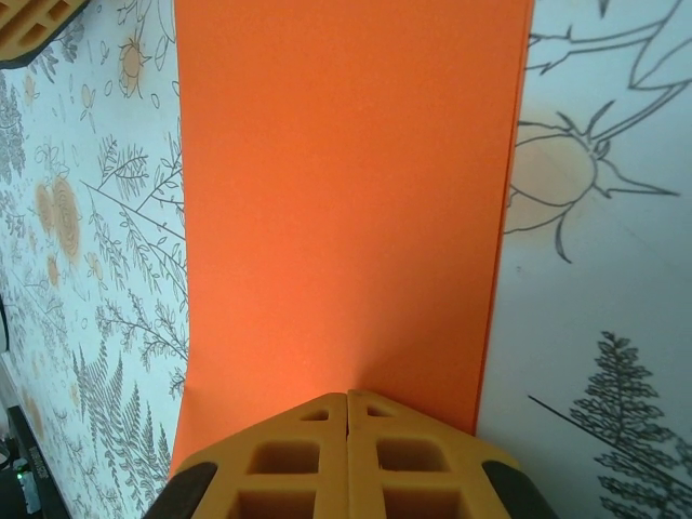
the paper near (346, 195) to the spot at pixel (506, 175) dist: 3.3cm
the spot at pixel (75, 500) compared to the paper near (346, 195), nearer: the paper near (346, 195)
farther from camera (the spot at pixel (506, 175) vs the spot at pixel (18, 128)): the spot at pixel (18, 128)
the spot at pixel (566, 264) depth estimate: 6.1cm
